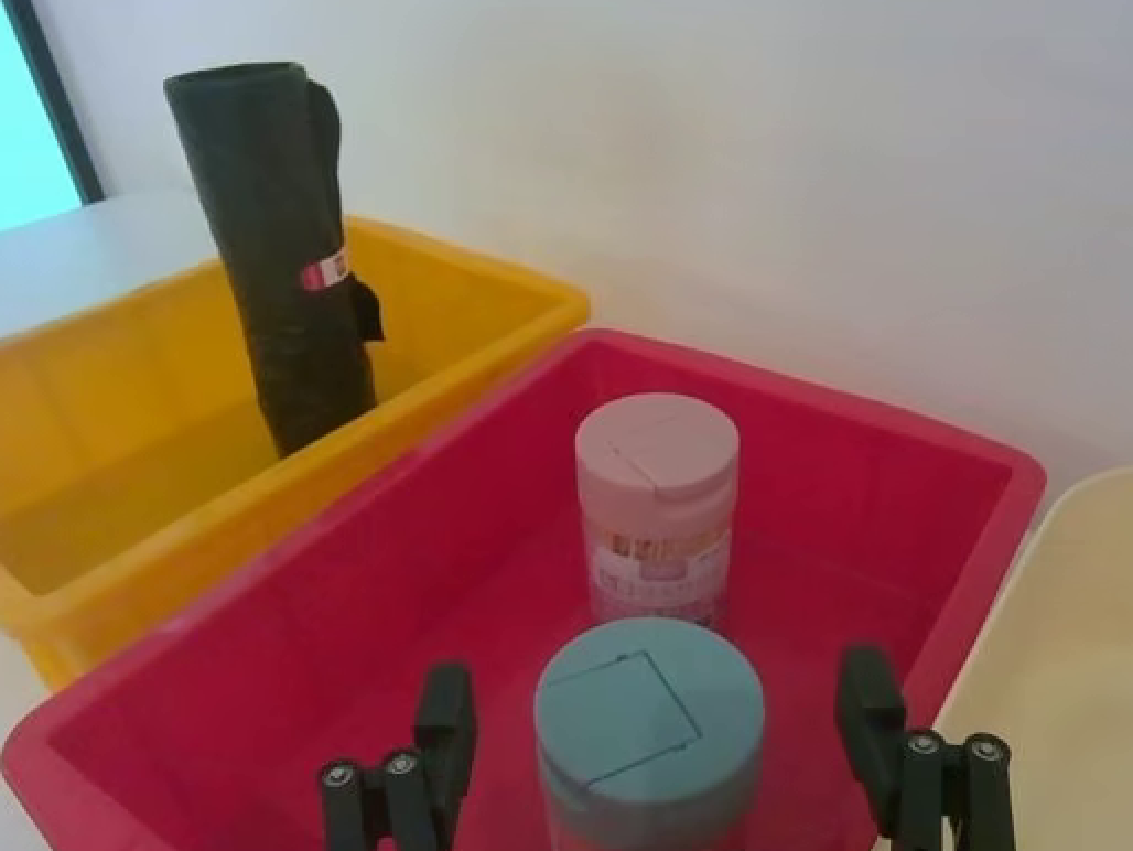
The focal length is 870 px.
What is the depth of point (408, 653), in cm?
28.9
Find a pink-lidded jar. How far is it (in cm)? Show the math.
Pixel: (660, 508)
Edge pixels: (581, 504), (735, 508)
Size in the image = √((735 - 581)² + (508 - 504)²) = 154 px
Real size ≈ 4.5 cm
Distance = focal length · real size / size in the image = 870 · 4.5 / 154 = 25.4 cm
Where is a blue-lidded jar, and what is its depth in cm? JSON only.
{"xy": [649, 728], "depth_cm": 17.5}
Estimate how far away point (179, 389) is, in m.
0.39
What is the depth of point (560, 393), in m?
0.32
